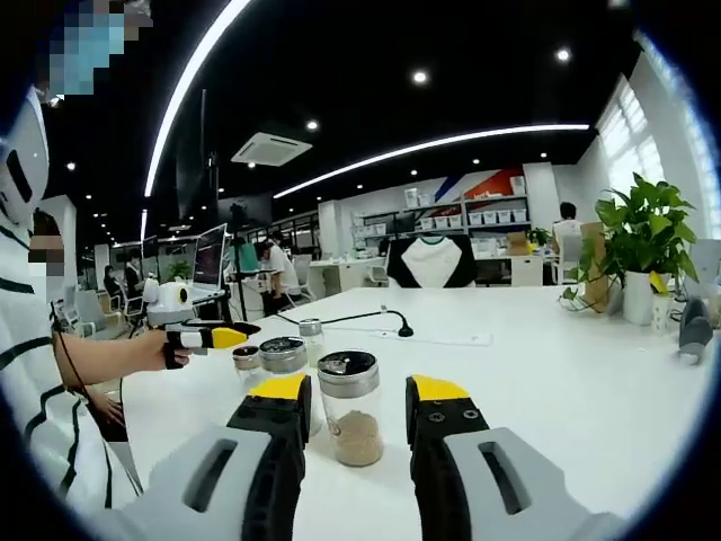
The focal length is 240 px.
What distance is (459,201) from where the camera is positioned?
179.13 inches

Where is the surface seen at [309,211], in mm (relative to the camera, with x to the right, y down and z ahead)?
(-1247, -1504, 5858)

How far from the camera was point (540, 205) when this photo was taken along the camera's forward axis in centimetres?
353.7

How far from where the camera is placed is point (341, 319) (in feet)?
2.38

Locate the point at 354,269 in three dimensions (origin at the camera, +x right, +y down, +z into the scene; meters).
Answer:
(-0.062, -0.007, 3.741)

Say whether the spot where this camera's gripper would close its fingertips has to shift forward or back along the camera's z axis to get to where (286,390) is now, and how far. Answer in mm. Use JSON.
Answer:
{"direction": "back", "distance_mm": 43}

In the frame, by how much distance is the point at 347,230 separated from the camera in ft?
19.34

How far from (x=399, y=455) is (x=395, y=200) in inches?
224.09

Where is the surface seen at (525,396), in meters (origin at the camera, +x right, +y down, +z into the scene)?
(0.233, 0.175, 0.236)

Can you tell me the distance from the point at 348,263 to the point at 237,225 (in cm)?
206.0

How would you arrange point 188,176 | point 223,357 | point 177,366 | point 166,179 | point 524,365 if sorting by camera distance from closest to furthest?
point 177,366 → point 524,365 → point 223,357 → point 188,176 → point 166,179

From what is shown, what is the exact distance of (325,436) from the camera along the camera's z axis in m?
0.24

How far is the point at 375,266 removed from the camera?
3885 mm

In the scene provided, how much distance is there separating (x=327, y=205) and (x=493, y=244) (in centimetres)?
410.4

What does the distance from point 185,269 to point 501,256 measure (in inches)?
154.51

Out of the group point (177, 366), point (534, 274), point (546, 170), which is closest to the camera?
point (177, 366)

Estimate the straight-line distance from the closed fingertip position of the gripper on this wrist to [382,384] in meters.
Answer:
0.26

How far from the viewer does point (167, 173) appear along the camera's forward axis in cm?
276.4

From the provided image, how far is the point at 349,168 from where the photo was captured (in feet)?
13.72

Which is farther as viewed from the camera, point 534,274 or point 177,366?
point 534,274

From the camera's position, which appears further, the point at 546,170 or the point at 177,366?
the point at 546,170

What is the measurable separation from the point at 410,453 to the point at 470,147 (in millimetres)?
4960

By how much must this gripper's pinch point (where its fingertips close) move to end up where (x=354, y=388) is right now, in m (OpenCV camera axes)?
(-0.014, 0.039, 0.047)

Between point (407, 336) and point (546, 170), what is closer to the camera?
point (407, 336)

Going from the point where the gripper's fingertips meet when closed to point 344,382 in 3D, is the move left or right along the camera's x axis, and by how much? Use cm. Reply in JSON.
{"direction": "left", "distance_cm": 2.2}

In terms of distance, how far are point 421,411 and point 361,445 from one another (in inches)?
6.22

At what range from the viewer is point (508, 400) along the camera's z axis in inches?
9.47
